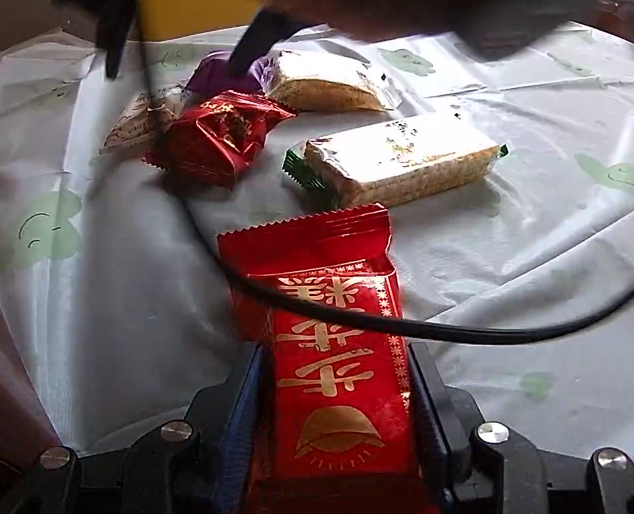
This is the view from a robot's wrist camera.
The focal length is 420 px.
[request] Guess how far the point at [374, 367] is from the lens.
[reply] ~9.7 centimetres
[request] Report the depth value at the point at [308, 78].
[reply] ~23.6 centimetres
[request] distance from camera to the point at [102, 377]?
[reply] ~12.2 centimetres
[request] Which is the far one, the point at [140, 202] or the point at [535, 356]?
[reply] the point at [140, 202]
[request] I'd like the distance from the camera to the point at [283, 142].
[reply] ~22.0 centimetres
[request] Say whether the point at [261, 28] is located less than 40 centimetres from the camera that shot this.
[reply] yes
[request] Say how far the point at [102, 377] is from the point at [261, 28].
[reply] ~18.2 centimetres
